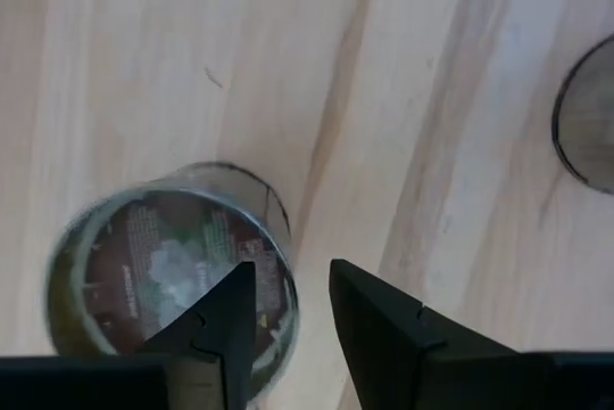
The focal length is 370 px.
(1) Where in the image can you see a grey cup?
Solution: x=167, y=268
